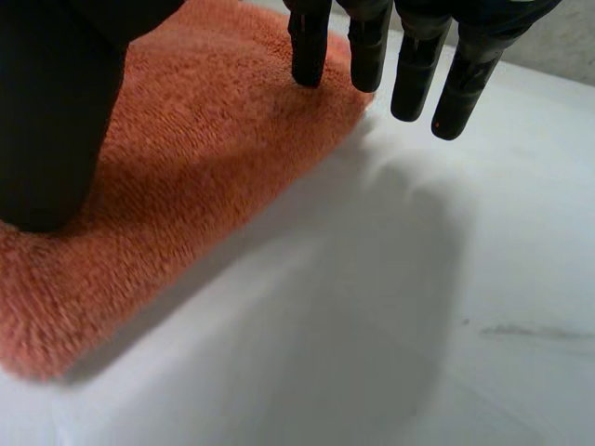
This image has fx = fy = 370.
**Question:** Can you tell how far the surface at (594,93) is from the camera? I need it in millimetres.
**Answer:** About 436 millimetres from the camera.

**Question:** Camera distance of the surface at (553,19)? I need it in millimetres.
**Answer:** Around 470 millimetres.

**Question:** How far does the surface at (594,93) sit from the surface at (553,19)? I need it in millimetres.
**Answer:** Approximately 115 millimetres.

